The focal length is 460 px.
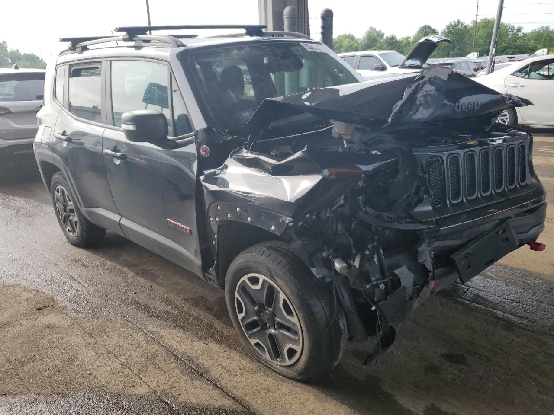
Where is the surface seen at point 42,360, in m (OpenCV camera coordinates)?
(-1.57, 1.03, 3.10)

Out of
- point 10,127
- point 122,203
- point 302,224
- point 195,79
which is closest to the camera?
point 302,224

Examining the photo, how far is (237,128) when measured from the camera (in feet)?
10.1

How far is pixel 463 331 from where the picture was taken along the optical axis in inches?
123

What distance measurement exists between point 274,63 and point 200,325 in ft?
6.77

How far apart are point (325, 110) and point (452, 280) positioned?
1212 mm

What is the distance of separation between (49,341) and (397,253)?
2.52 metres

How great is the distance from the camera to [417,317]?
10.9 ft

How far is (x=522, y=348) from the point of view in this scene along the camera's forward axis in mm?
2910

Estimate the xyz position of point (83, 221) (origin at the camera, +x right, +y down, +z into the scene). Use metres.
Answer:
(-1.96, 0.14, 4.68)

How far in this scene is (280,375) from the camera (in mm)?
2824

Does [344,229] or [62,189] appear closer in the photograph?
[344,229]

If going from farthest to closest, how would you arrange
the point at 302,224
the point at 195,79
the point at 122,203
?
the point at 122,203 → the point at 195,79 → the point at 302,224

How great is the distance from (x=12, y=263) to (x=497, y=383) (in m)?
4.47

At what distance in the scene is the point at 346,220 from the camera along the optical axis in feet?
8.09

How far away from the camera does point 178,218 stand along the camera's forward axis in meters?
3.21

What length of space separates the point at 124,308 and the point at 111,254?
1.23 m

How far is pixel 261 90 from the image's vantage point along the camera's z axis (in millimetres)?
3391

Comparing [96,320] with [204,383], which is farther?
[96,320]

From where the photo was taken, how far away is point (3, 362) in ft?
10.1

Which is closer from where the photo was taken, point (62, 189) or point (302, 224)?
point (302, 224)

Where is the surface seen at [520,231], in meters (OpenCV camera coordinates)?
(1.52, 0.15, 2.90)

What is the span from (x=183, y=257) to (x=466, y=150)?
2018 mm
